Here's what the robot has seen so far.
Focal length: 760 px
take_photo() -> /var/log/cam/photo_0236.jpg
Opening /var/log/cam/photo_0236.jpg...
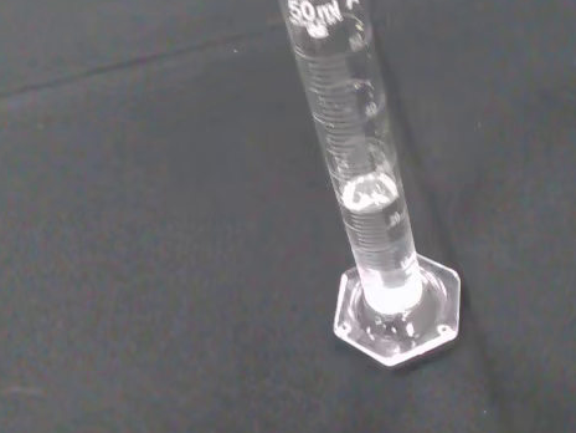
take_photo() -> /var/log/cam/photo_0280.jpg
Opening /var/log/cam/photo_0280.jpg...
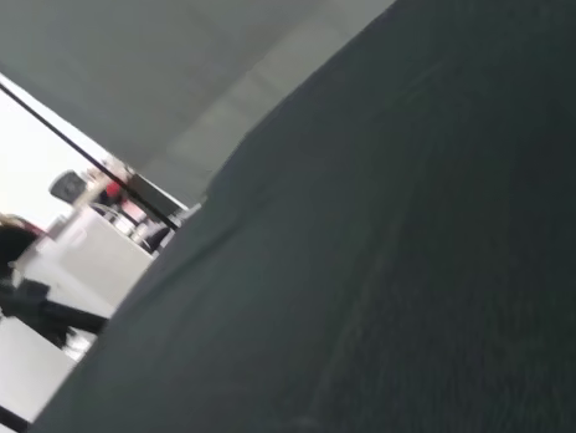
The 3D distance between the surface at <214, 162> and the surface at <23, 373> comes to 1.149 metres.
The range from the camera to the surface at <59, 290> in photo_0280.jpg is 2.685 metres.
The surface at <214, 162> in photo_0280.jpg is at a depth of 2.362 metres.
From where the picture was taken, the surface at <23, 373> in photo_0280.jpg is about 2.855 metres away.
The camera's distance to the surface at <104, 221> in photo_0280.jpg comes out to 2.810 metres.
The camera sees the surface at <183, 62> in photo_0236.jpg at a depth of 0.534 metres.
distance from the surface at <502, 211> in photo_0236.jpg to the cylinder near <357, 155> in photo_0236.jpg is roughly 0.136 metres
